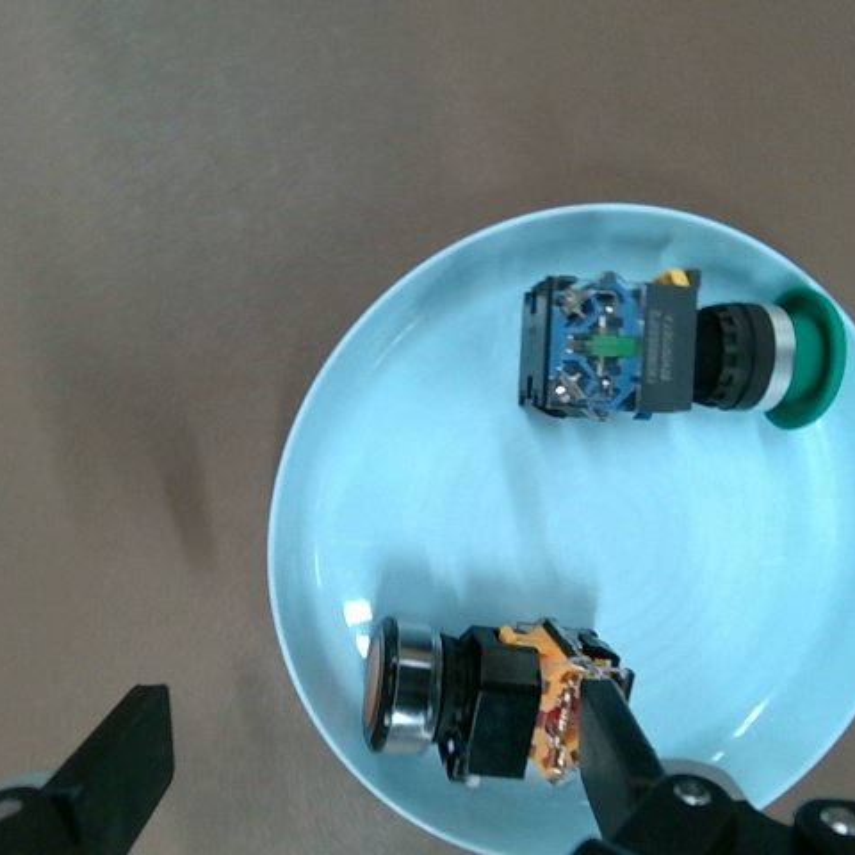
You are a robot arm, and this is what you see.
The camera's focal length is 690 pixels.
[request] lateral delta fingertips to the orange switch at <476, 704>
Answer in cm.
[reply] right: 2.4 cm
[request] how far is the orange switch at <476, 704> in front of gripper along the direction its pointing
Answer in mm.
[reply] about 11 mm
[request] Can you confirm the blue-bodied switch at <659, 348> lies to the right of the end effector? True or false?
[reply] true
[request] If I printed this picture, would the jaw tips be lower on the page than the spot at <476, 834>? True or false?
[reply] false
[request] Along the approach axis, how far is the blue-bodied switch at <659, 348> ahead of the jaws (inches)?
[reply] about 0.5 in
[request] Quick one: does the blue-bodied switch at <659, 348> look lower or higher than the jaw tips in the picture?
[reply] higher
